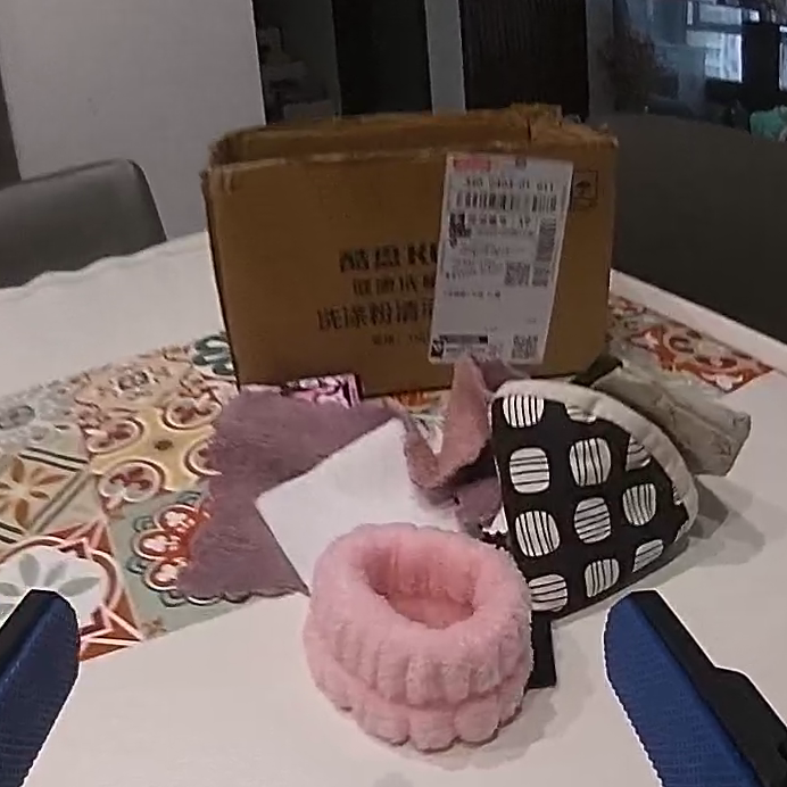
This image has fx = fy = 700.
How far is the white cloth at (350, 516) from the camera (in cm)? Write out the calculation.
Physical size ≈ 6.7 cm
Endpoints: (286, 554), (411, 482)
Size in the image = √((411 − 286)² + (554 − 482)²) = 144 px
Distance = focal length × physical size / size in the image = 700 × 6.7 / 144 = 32.6 cm
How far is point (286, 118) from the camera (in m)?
3.568
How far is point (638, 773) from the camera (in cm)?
19.7
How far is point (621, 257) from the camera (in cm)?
64.7
